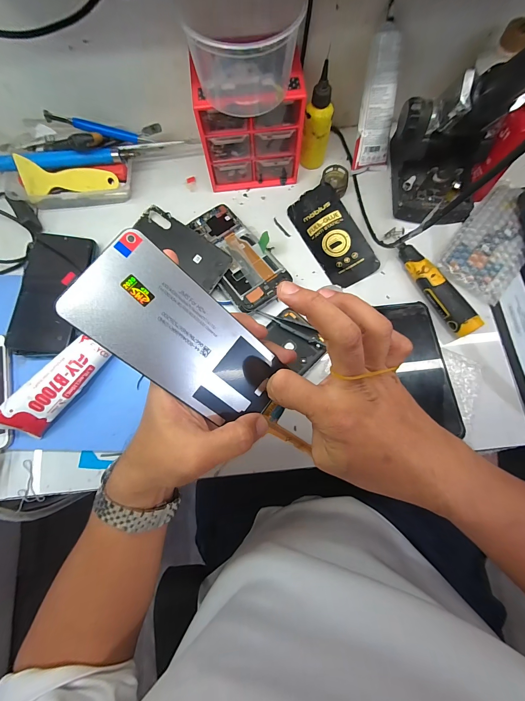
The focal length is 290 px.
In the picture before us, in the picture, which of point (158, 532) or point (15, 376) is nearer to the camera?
point (158, 532)

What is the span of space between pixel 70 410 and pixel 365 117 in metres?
0.52

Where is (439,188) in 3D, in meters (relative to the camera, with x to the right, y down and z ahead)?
(0.246, -0.226, 0.407)

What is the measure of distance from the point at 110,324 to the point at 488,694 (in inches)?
12.91

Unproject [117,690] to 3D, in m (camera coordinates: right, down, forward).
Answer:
(-0.113, 0.266, 0.229)

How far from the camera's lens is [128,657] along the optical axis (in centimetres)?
27.3

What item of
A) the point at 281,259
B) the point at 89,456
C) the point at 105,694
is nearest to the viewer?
the point at 105,694

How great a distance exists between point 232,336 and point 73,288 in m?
0.10

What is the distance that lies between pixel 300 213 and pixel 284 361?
271mm

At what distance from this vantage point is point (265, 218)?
1.359 ft

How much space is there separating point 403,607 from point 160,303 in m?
0.30

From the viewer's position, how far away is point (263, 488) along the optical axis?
53.3 cm

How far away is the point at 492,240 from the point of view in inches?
15.28

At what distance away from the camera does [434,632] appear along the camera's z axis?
0.706ft

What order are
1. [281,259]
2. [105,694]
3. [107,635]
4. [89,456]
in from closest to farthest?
[105,694]
[107,635]
[89,456]
[281,259]

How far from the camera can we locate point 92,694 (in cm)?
22.3

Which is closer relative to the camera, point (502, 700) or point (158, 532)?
point (502, 700)

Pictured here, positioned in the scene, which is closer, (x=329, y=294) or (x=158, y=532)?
(x=329, y=294)

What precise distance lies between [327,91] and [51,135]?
0.37 m

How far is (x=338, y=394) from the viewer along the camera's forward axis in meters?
0.20

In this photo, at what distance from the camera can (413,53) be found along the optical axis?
369 mm

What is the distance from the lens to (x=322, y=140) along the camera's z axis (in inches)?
15.73

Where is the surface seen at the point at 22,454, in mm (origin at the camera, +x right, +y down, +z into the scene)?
(-279, 121, 338)
